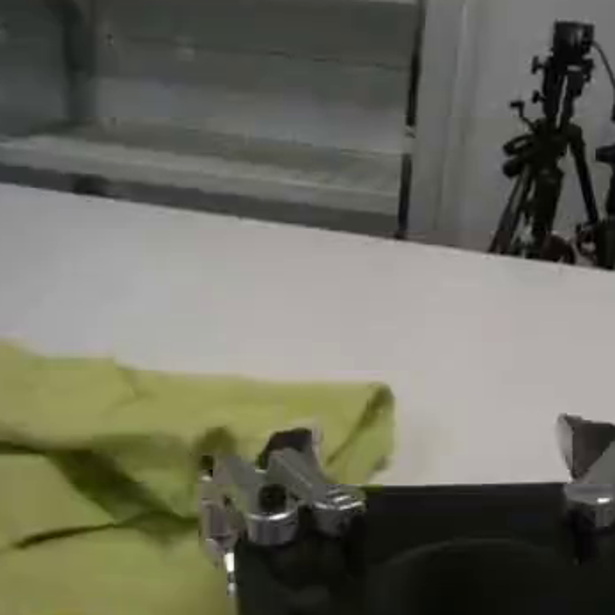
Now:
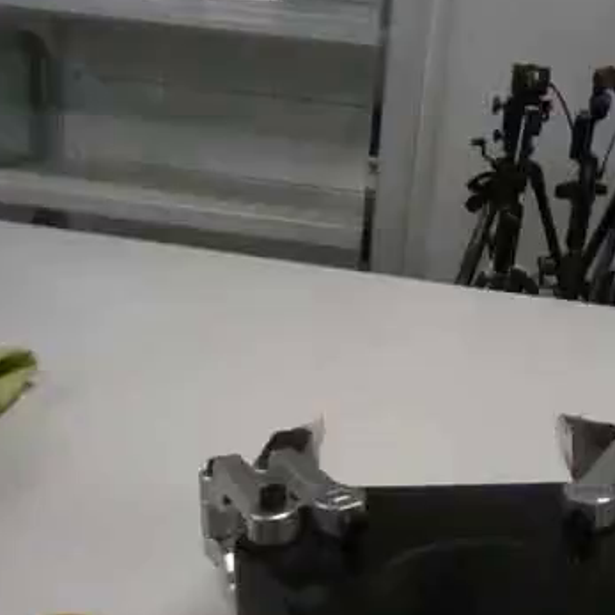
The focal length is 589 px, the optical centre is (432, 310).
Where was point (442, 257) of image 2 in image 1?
[476, 224]
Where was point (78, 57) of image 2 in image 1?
[111, 20]
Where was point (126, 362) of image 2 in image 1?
[177, 335]
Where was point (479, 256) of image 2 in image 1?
[516, 222]
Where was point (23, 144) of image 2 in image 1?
[60, 110]
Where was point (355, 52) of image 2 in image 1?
[391, 11]
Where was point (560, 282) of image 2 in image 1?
[599, 249]
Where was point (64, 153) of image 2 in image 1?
[100, 119]
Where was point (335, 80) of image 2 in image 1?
[369, 40]
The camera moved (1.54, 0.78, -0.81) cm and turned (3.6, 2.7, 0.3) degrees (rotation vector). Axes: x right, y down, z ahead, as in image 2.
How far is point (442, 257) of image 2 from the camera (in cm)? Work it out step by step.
In image 1: (476, 224)
Lens distortion: small
Without the rotation = (476, 224) rotated by (-3.6, -2.7, -0.3) degrees = (448, 262)
Disparity in x = 448 - 442 = 6 px, too small to triangulate
Depth by eye: about 164.1 cm
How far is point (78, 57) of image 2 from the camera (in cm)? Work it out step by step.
In image 1: (111, 20)
Lens distortion: small
Without the rotation = (111, 20) rotated by (-3.6, -2.7, -0.3) degrees = (82, 59)
Disparity in x = 82 - 78 = 4 px, too small to triangulate
Depth by eye: about 143.2 cm
